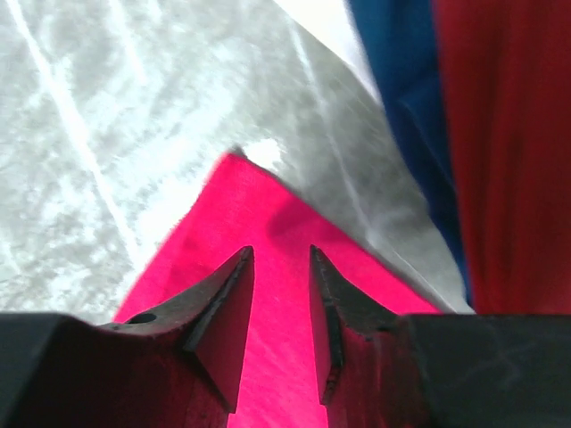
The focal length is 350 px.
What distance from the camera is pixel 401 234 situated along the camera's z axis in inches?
6.12

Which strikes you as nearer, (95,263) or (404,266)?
(404,266)

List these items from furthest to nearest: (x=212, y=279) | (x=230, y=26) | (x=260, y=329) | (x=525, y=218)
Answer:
(x=260, y=329) → (x=230, y=26) → (x=212, y=279) → (x=525, y=218)

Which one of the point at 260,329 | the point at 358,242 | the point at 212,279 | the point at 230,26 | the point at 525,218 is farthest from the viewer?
the point at 260,329

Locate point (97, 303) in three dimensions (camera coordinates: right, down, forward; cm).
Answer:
(-11.1, 5.2, 19.7)

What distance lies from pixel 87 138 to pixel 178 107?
0.163 ft

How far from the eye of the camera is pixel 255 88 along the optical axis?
144 mm

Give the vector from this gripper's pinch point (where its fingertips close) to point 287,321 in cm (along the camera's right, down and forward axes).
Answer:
(0.3, 3.7, 3.0)

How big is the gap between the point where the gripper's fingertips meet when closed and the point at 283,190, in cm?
2.9

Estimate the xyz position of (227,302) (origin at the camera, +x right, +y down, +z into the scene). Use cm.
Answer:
(-1.7, 2.3, 9.1)

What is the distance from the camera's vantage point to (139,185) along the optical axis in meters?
0.168

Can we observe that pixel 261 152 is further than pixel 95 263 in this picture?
No

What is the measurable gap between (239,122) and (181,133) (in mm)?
28

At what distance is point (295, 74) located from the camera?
0.460ft

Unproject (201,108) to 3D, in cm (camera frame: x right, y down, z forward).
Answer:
(-3.9, -4.5, 15.1)

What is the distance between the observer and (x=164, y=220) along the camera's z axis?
0.172 metres

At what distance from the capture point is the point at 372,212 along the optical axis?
0.505ft

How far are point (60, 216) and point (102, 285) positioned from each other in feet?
0.142

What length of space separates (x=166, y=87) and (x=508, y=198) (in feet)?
0.443

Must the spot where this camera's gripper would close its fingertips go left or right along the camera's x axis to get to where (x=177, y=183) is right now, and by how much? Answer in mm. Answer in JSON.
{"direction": "left", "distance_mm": 48}

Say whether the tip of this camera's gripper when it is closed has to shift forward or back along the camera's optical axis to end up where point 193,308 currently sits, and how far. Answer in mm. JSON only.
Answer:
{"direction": "back", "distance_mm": 66}

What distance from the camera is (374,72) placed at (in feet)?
0.340

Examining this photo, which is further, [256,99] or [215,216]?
[215,216]

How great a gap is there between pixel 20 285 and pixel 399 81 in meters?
0.229

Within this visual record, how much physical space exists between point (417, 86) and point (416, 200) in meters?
0.062

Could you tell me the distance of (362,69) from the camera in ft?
0.417

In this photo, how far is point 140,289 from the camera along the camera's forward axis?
7.41 inches
